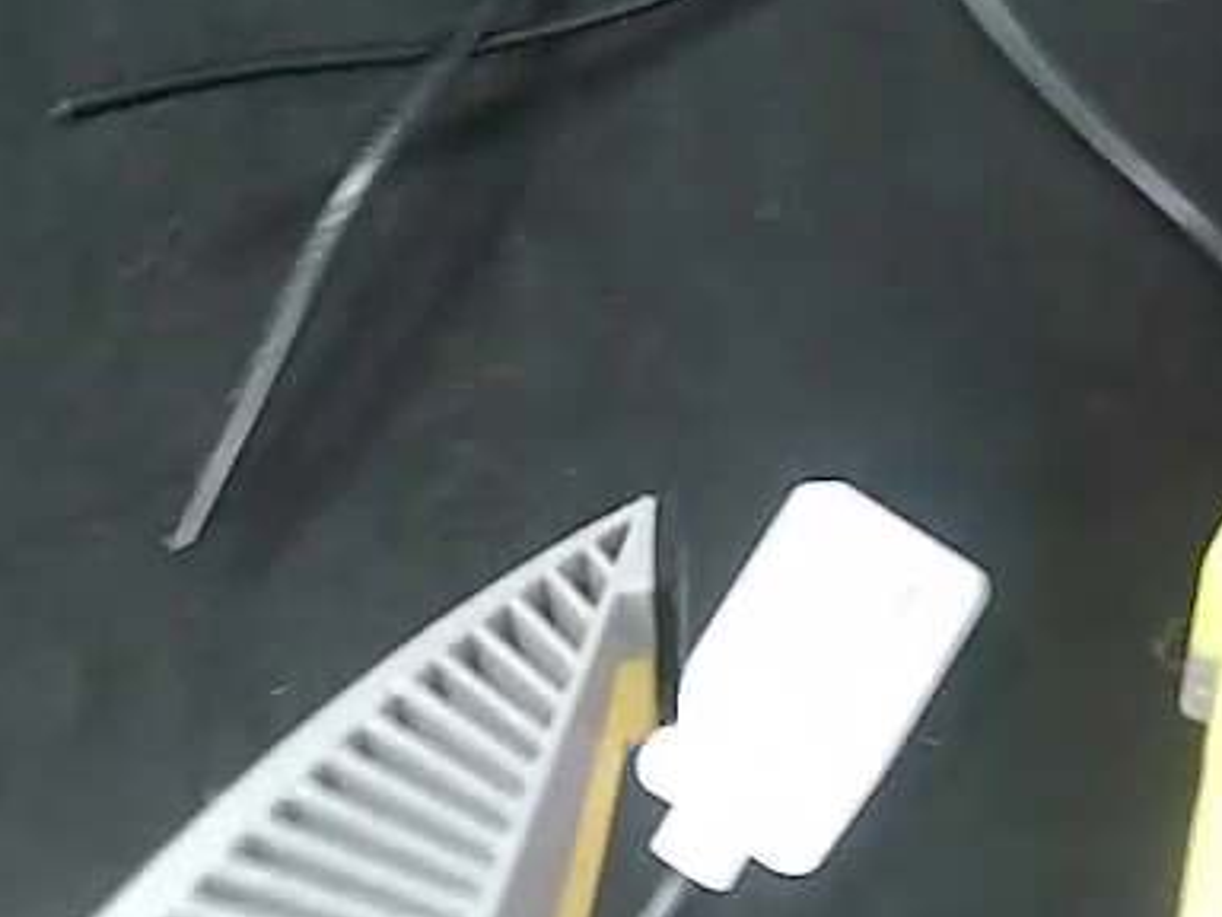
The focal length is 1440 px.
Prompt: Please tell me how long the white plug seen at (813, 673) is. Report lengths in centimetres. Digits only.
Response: 5.9

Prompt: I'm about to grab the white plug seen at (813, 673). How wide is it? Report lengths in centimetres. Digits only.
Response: 3.2

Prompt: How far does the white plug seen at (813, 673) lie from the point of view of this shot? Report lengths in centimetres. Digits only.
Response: 20.2

